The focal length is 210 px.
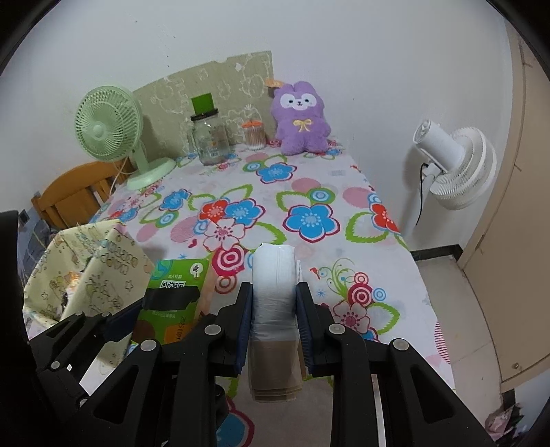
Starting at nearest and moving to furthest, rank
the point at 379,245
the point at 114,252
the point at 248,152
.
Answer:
1. the point at 114,252
2. the point at 379,245
3. the point at 248,152

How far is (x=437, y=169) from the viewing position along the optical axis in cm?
46.8

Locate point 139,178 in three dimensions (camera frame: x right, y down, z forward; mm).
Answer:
(-383, -165, 505)

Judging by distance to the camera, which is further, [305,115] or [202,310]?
[305,115]

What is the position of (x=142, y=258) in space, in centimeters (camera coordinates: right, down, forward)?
(-16.8, 3.0, 23.5)

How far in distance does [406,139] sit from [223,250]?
0.691 m

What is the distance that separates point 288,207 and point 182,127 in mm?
493

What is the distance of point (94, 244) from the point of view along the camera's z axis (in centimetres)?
22.5

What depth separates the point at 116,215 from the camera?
420mm

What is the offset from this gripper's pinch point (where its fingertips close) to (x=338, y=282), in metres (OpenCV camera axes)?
(0.070, 0.015, 0.092)

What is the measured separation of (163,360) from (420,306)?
233mm

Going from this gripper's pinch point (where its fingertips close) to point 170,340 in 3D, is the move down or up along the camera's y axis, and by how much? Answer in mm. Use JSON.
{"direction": "down", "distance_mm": 30}

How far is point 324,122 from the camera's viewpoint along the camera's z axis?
0.459m

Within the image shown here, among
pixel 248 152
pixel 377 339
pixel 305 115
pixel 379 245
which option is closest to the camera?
pixel 377 339

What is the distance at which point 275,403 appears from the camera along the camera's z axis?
0.138 meters

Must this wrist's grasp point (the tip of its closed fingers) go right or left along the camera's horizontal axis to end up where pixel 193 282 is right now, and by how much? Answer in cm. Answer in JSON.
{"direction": "left", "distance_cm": 5.6}

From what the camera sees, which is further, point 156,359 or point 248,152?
point 248,152

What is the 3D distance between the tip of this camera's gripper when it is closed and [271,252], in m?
0.026

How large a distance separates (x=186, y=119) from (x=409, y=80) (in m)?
0.722

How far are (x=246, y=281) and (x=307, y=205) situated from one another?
0.160 meters

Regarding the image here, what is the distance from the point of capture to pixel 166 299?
12.9 cm

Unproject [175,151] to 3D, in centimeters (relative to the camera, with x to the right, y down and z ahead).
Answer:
(-32.9, -28.4, 61.9)

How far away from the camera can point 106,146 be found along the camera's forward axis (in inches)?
14.49

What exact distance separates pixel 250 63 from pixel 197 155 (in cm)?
32.6

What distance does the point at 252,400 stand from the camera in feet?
0.467

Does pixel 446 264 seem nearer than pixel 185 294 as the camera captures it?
No

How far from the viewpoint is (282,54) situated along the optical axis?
421 mm
